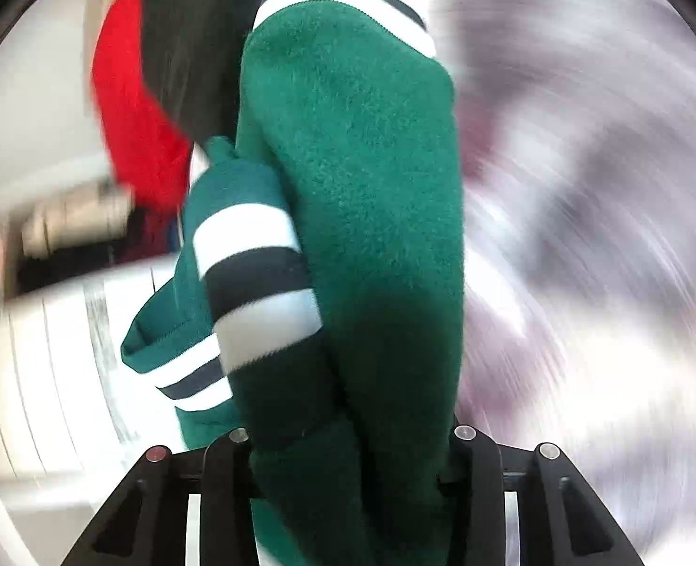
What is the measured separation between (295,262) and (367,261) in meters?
0.02

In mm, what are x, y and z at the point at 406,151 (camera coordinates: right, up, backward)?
(14, 31, -63)

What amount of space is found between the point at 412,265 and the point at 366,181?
22 millimetres

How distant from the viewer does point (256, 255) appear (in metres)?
0.06

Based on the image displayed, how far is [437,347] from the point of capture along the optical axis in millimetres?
63

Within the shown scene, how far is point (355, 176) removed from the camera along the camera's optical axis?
0.207 ft

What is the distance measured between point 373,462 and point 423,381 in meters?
0.03

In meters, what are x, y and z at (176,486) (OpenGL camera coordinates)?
(-0.050, -0.057, -0.058)

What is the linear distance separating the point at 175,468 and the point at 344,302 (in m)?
0.07

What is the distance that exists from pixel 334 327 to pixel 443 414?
0.04 metres

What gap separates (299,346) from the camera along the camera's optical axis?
6.2 cm

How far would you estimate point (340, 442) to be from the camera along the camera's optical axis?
6.0 centimetres

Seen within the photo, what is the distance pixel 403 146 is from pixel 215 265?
0.05 m

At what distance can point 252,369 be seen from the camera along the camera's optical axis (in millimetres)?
59

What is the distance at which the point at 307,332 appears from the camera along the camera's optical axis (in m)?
0.06

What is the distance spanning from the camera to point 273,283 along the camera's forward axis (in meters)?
0.06

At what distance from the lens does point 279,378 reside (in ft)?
0.20

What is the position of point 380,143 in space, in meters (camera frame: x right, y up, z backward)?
(0.008, 0.033, -0.063)
